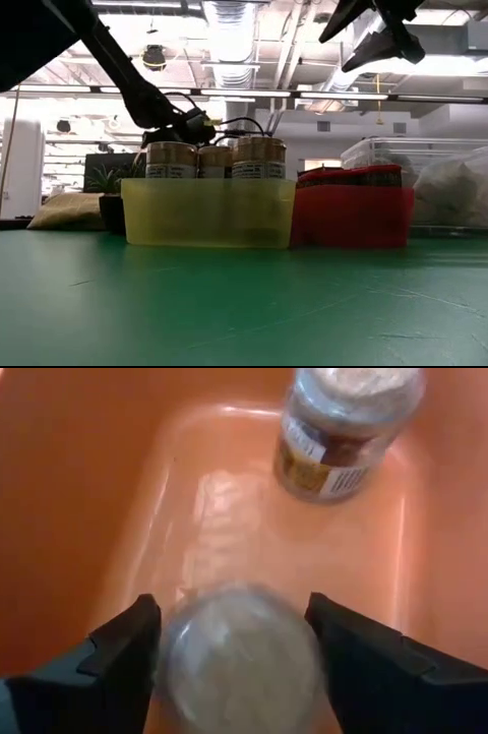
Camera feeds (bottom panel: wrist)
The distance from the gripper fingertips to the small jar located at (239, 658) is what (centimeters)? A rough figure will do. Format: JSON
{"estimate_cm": 2}

